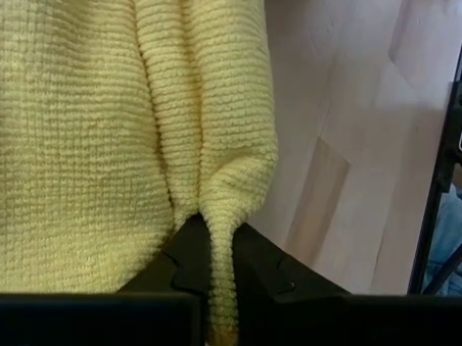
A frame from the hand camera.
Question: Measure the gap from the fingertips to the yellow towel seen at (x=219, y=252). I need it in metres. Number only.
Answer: 0.024

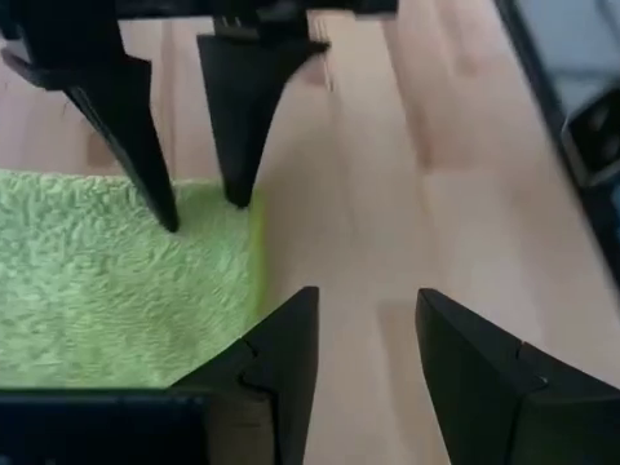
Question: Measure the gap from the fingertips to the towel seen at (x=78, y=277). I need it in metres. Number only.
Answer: 0.121

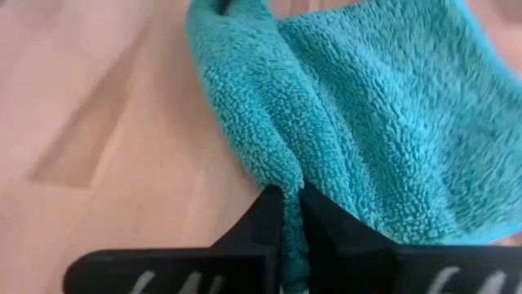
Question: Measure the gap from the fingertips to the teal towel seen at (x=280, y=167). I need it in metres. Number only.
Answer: 0.015

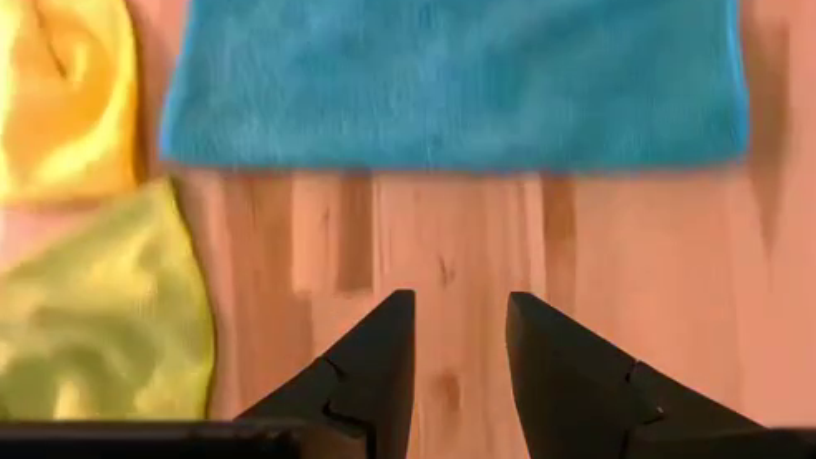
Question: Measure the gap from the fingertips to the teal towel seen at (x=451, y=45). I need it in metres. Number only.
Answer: 0.220

